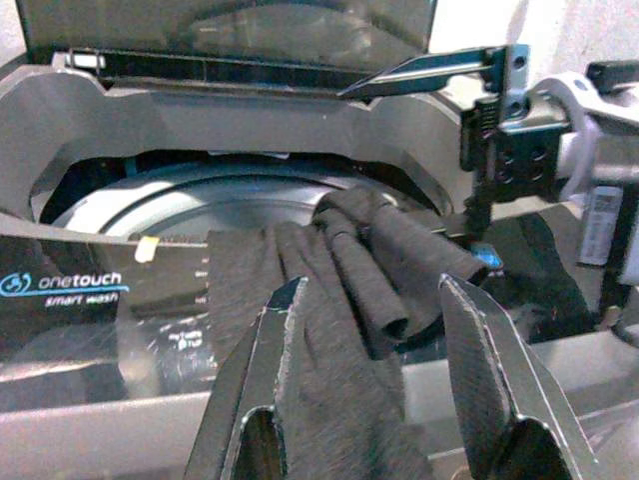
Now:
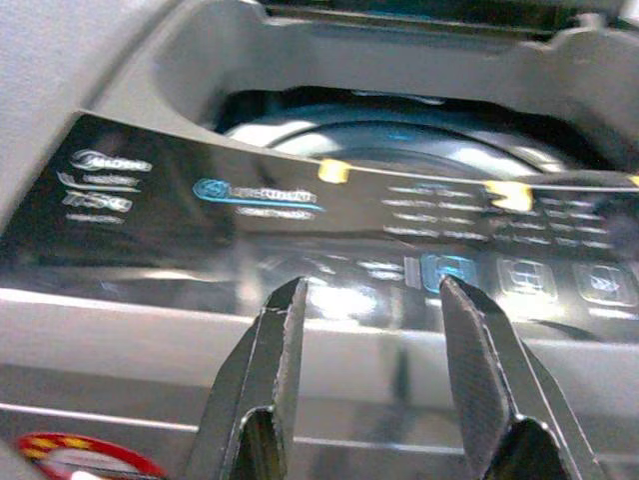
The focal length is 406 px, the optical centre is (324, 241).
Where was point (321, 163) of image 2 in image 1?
[136, 244]
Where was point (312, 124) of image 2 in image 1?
[169, 184]
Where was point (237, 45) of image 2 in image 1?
[75, 116]
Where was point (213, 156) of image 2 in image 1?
[20, 249]
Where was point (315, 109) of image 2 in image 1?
[172, 169]
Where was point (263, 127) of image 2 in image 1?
[118, 192]
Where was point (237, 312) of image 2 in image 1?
[33, 409]
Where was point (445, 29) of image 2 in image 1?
[282, 94]
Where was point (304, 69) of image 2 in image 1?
[152, 134]
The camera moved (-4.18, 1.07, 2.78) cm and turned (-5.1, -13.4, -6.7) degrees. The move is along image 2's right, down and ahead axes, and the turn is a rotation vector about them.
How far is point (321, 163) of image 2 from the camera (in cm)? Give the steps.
Same point in image 1: (136, 244)
Lens distortion: small
Corrected for the turn = (136, 244) rotated by (5.1, 13.4, 6.7) degrees = (244, 194)
Parallax in x = 244 − 321 = -77 px
Pixels from centre = 244 − 324 = -80 px
Depth = (focal length × move right − pixels from centre × move ahead) / parallax = (406 × (-4.18) − (-80) × 2.78) / (-77) = (-1697.08 − (-222.4)) / (-77) = -1474.68 / (-77) = 19.2 cm
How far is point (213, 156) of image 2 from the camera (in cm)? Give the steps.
Same point in image 1: (20, 249)
Lens distortion: small
Corrected for the turn = (20, 249) rotated by (5.1, 13.4, 6.7) degrees = (150, 188)
Parallax in x = 150 − 213 = -63 px
Pixels from centre = 150 − 324 = -174 px
Depth = (focal length × move right − pixels from centre × move ahead) / parallax = (406 × (-4.18) − (-174) × 2.78) / (-63) = (-1697.08 − (-483.72)) / (-63) = -1213.36 / (-63) = 19.3 cm
